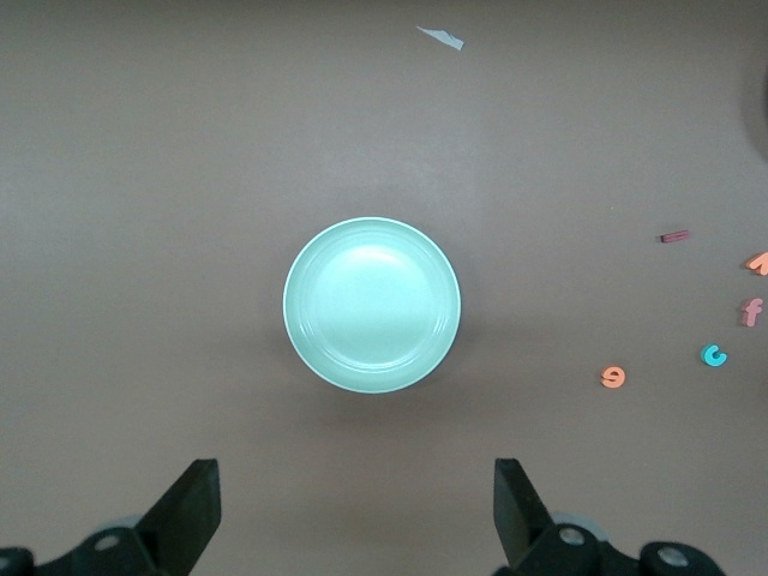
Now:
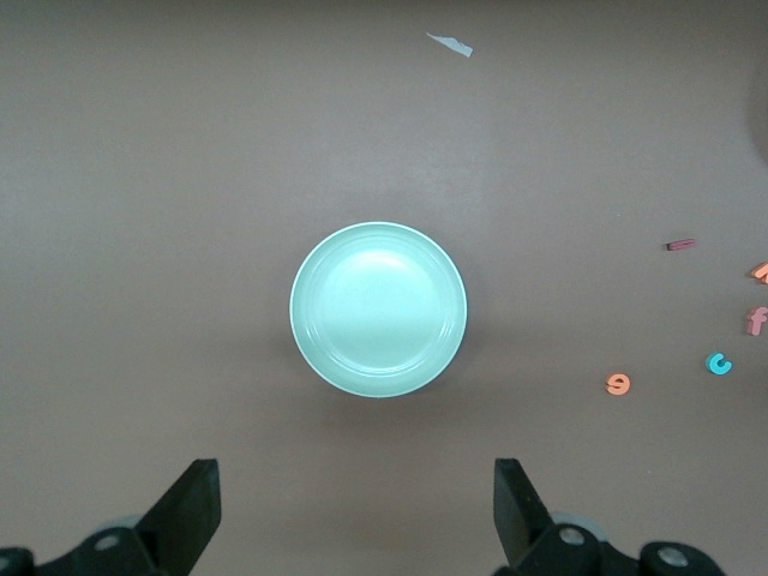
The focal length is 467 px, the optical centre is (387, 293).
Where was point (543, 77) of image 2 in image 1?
[534, 69]
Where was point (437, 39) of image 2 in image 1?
[427, 32]
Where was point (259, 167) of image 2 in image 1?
[251, 164]
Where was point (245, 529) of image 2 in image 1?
[242, 526]
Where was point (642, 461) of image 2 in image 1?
[638, 454]
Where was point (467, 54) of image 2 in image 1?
[458, 47]
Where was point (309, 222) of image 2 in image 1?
[301, 219]
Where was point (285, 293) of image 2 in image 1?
[278, 290]
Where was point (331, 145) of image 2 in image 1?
[323, 141]
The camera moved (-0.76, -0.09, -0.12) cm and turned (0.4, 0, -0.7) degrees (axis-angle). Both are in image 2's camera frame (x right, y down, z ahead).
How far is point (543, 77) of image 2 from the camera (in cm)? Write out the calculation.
In image 1: (534, 69)
Lens distortion: small
Without the rotation = (534, 69) rotated by (-0.4, 0, 0.7) degrees = (536, 75)
Disparity in x = 536 − 543 = -7 px, too small to triangulate
Depth ≈ 51.1 cm
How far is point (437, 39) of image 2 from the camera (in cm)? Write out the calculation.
In image 1: (427, 32)
Lens distortion: small
Without the rotation = (427, 32) rotated by (-0.4, 0, 0.7) degrees = (430, 37)
Disparity in x = 430 − 437 = -7 px, too small to triangulate
Depth ≈ 50.9 cm
